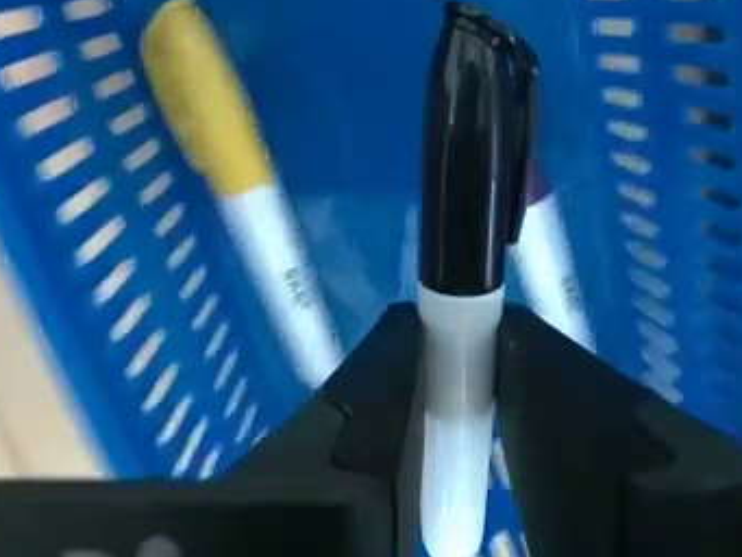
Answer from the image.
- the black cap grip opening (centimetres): 1.4
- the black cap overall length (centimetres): 3.6
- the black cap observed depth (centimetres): 8.9
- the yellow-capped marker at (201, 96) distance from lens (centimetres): 13.7
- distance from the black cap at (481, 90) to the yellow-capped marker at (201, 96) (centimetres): 6.8
